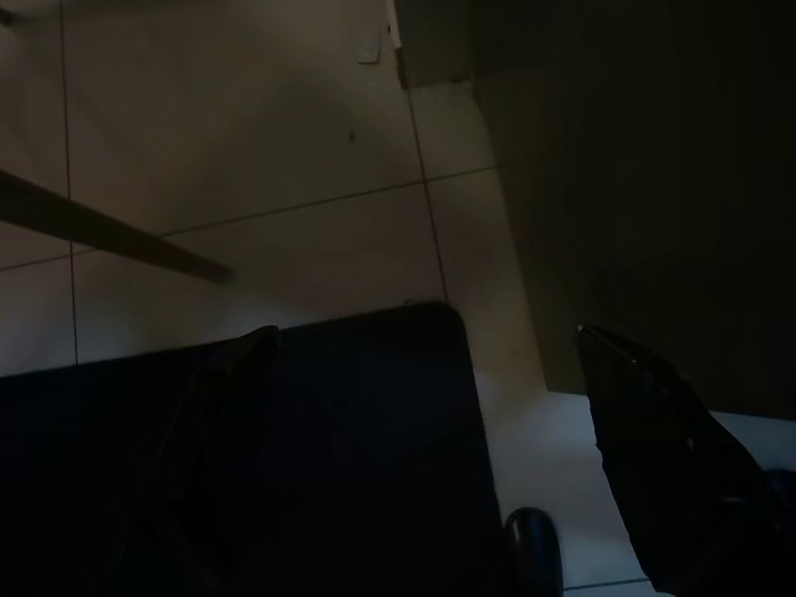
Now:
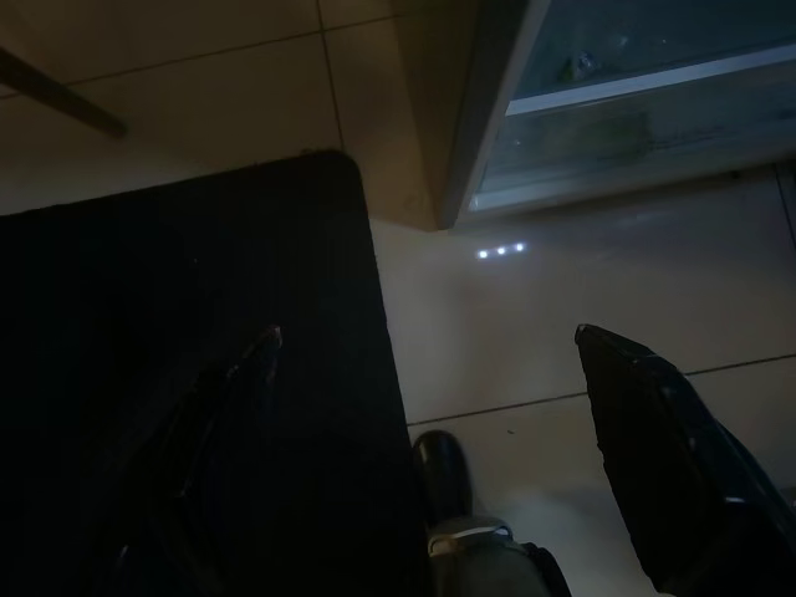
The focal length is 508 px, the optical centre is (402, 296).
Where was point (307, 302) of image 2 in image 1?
[417, 457]
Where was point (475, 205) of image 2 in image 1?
hidden
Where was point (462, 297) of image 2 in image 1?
[572, 455]
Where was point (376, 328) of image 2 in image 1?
[487, 486]
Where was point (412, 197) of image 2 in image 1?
[518, 351]
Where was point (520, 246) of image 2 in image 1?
hidden
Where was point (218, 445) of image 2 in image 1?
on the gripper
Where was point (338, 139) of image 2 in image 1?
[443, 291]
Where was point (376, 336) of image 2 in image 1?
[487, 493]
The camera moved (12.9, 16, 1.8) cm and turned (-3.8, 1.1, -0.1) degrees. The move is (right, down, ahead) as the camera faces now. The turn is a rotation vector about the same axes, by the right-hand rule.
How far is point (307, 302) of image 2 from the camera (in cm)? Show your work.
Same point in image 1: (417, 457)
Lens distortion: small
Without the rotation = (417, 457) rotated by (3.8, -1.1, 0.1) degrees = (407, 421)
Shift in y = 421 - 302 = 119 px
Pixels from centre = 421 - 296 = 125 px
Depth = (focal length · move down - pixels from centre · move ahead) / shift = (508 · 16 - 125 · 1.8) / 119 = (8128 - 225) / 119 = 7903 / 119 = 66.4 cm
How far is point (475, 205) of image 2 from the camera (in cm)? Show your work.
Same point in image 1: hidden, so can't triangulate
Depth ≈ 57.7 cm
